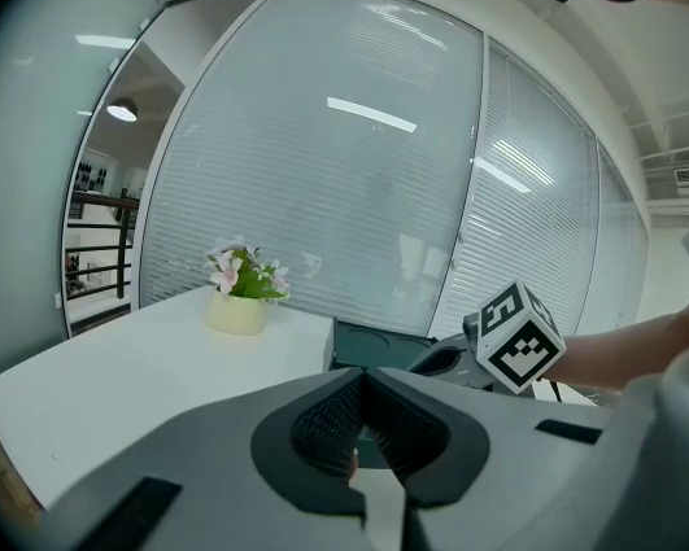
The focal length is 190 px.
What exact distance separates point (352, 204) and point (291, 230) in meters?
0.21

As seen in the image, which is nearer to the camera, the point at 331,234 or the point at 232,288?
the point at 232,288

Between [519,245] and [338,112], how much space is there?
0.88 meters

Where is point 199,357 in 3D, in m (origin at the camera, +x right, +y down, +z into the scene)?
(-0.246, 0.136, 0.284)

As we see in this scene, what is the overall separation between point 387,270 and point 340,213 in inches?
9.32

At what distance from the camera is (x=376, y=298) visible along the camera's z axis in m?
0.64

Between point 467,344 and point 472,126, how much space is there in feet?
2.74

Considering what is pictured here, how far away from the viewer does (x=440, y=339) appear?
2.168 ft

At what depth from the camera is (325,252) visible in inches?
24.15

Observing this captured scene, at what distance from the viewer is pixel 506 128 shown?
56.2cm

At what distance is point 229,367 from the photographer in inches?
11.34

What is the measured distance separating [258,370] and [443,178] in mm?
750

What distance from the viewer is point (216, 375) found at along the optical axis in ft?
0.85

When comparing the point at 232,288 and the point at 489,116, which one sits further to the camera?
the point at 489,116

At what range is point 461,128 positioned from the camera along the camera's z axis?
0.56 m

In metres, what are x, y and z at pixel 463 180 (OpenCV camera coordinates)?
(0.425, -0.347, 0.585)

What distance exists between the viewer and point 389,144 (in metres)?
0.56

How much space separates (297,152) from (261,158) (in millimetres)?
120

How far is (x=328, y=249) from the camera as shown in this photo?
612 mm

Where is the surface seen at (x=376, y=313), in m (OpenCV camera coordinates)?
(0.108, 0.128, 0.647)

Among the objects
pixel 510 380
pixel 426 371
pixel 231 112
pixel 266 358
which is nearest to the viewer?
pixel 510 380

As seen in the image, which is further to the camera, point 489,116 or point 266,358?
point 489,116

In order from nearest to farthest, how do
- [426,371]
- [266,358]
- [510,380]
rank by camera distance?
1. [510,380]
2. [426,371]
3. [266,358]
